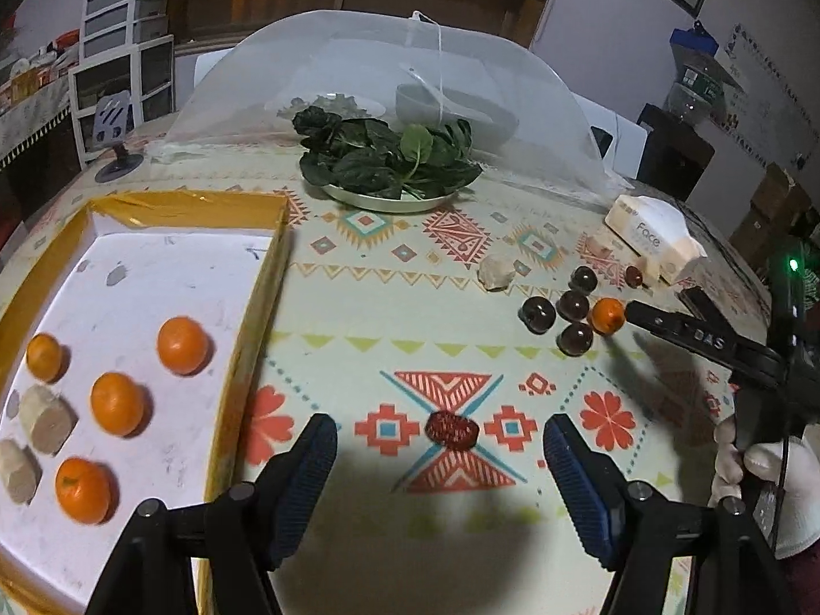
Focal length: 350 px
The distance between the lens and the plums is 28.9 centimetres.
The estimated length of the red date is 3.1 centimetres.
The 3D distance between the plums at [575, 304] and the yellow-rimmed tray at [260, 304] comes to 24.4 centimetres.
